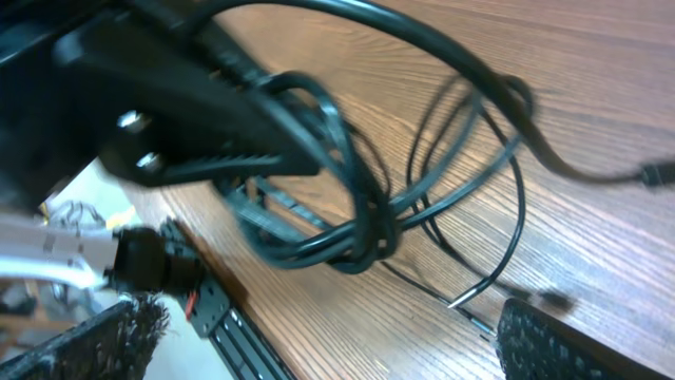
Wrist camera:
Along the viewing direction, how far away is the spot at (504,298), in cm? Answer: 36.5cm
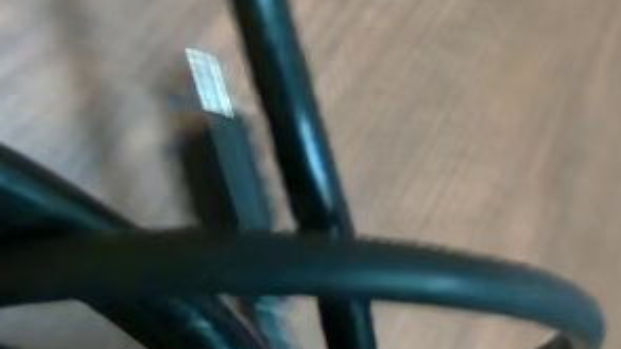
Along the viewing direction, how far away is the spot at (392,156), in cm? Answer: 15.4cm
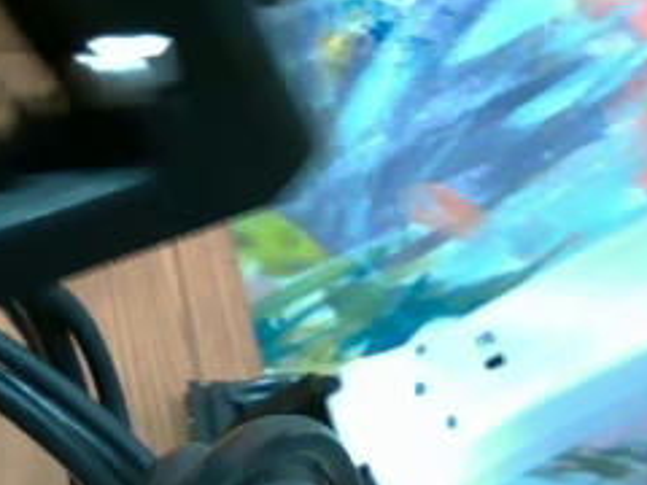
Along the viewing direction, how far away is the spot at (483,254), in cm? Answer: 117.1cm
